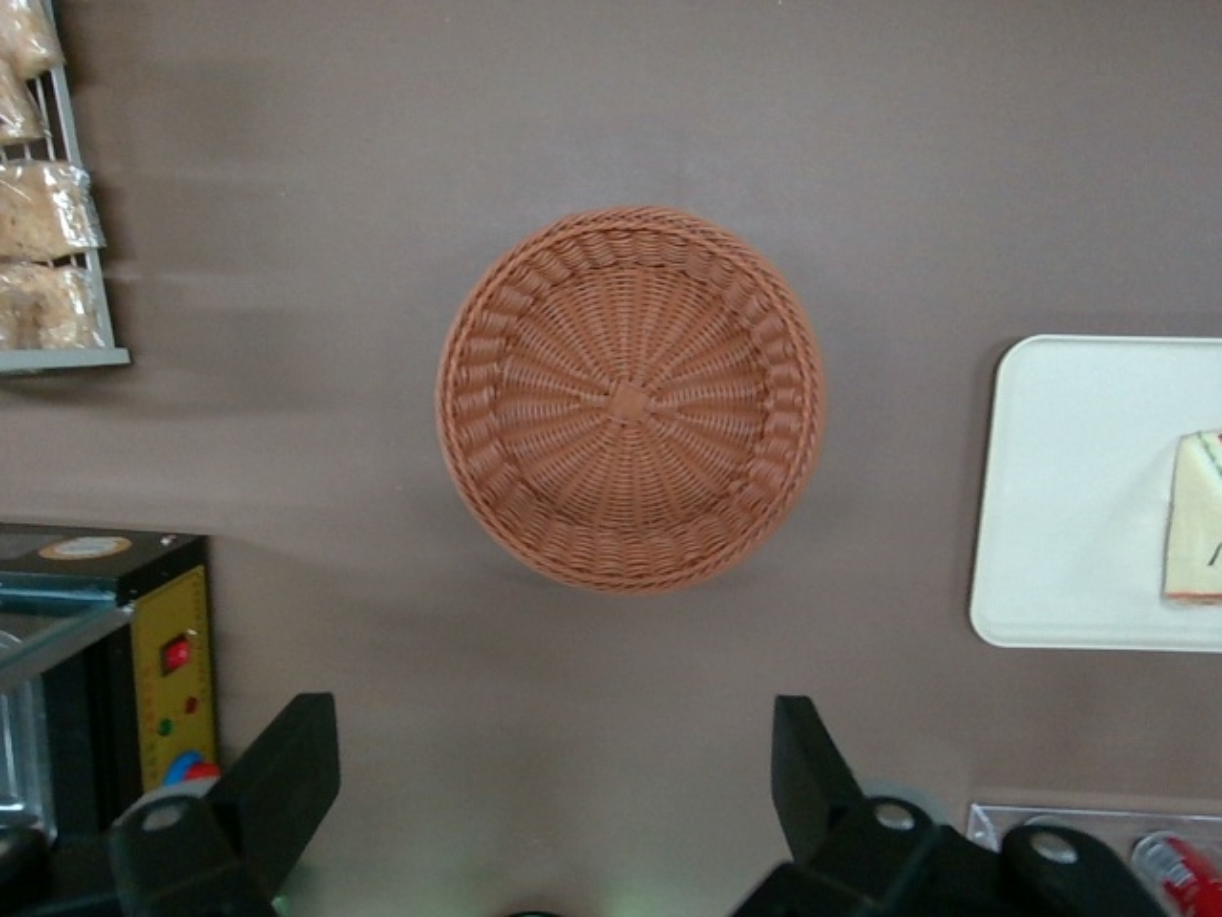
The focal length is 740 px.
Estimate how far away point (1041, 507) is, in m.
0.619
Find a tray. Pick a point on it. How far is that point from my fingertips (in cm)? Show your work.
Where the fingertips would meet: at (561, 706), depth ≈ 16.3 cm
Tray: at (1070, 497), depth ≈ 61.7 cm
Ahead = object depth - fingertip depth = 61.7 - 16.3 = 45.4 cm
Right of the fingertips ≈ 39.3 cm
Down from the fingertips ≈ -2.8 cm
Distance = √(ahead² + right² + down²) = √(45.4² + 39.3² + (-2.8)²) = 60.1 cm
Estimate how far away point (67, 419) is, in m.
0.633
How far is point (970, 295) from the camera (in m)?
0.592
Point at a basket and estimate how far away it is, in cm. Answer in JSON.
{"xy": [631, 400], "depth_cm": 60.7}
